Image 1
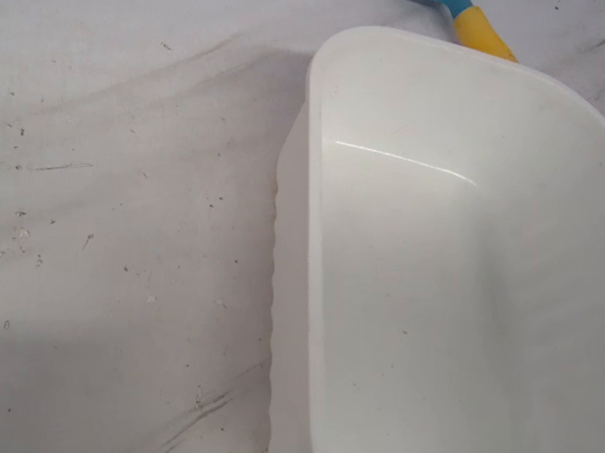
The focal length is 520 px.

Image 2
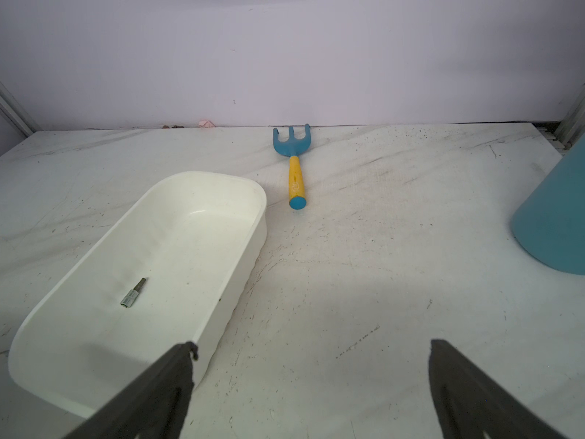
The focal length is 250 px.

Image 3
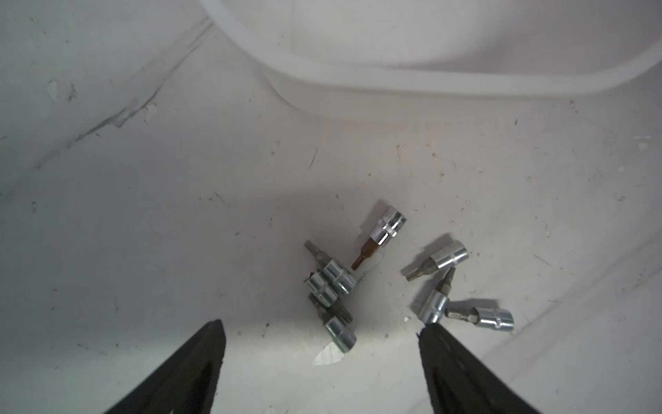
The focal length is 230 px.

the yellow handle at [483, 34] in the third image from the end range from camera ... 0.426m
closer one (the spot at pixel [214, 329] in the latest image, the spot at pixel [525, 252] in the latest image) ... The spot at pixel [214, 329] in the latest image
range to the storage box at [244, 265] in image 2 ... 0.266m
